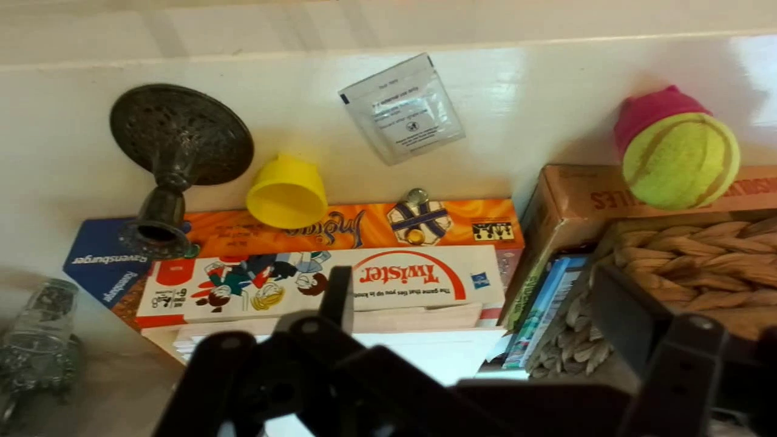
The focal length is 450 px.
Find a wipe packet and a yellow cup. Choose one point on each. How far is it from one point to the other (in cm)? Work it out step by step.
Wipe packet: pixel (397, 104), depth ≈ 29.6 cm
Yellow cup: pixel (287, 205), depth ≈ 34.7 cm
Offset across the image ≈ 10.8 cm
Depth offset = 34.7 - 29.6 = 5.1 cm
Total distance = sqrt(offset across the image^2 + depth offset^2) = sqrt(10.8^2 + 5.1^2) = 11.9 cm
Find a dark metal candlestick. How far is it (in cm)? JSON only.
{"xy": [179, 132], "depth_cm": 29.3}
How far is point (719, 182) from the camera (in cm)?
26.3
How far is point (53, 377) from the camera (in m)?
0.512
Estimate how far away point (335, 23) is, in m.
0.267
